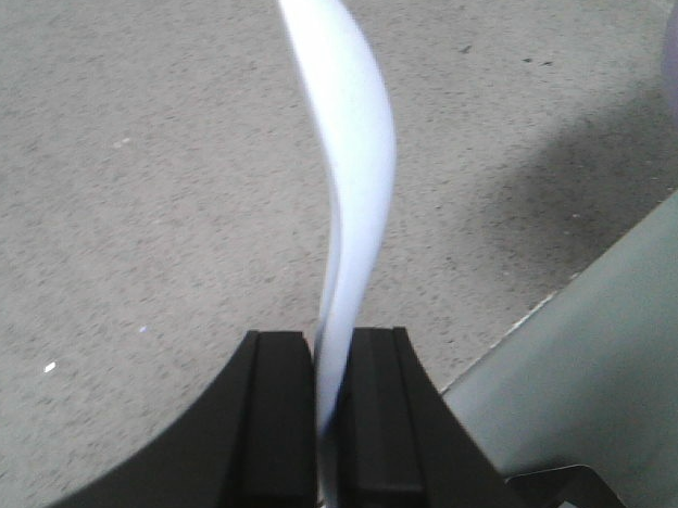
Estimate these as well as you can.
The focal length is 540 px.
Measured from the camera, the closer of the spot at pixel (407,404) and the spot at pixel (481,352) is the spot at pixel (407,404).
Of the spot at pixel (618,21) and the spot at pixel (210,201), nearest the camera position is the spot at pixel (210,201).
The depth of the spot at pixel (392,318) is 361 mm.
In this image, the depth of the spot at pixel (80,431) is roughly 323 mm.
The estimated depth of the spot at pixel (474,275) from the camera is 376 mm.
